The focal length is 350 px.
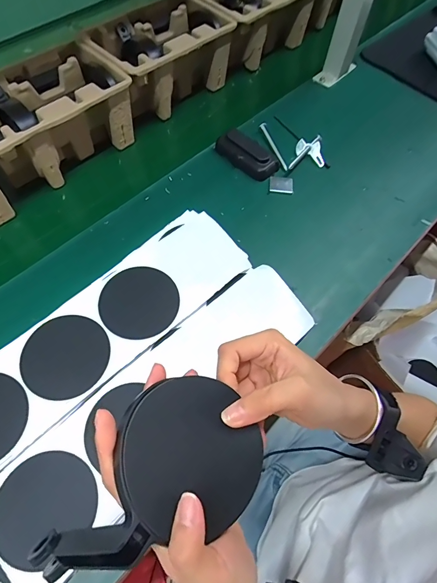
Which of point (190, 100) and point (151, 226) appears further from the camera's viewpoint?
point (190, 100)

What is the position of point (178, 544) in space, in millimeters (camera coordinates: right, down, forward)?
(-21, 135, 187)

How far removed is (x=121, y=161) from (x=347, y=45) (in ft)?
1.51

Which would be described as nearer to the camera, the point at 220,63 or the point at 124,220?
the point at 124,220

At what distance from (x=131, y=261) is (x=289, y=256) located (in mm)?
213

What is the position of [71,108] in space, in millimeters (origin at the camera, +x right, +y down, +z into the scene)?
(-200, -249, 475)

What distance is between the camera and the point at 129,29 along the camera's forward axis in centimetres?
57.8

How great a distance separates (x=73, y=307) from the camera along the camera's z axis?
0.42 metres

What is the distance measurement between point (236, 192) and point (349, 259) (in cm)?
19.5

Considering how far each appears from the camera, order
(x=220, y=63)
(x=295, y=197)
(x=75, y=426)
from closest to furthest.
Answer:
(x=75, y=426), (x=295, y=197), (x=220, y=63)

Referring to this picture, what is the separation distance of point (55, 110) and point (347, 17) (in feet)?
1.72

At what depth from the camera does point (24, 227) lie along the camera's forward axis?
52.5cm

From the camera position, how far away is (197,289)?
0.44m

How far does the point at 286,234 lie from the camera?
0.50 m

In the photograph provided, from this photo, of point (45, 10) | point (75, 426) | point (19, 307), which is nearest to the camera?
point (75, 426)

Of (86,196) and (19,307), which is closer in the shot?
(19,307)

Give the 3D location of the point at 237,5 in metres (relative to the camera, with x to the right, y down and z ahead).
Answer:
(0.035, -0.525, 0.639)

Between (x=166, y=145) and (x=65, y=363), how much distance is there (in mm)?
423

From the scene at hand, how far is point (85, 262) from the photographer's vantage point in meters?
0.51

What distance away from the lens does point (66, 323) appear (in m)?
0.41

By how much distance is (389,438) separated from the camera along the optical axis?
30.3 centimetres

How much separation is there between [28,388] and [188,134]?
0.50m

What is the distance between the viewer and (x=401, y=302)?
0.81 metres
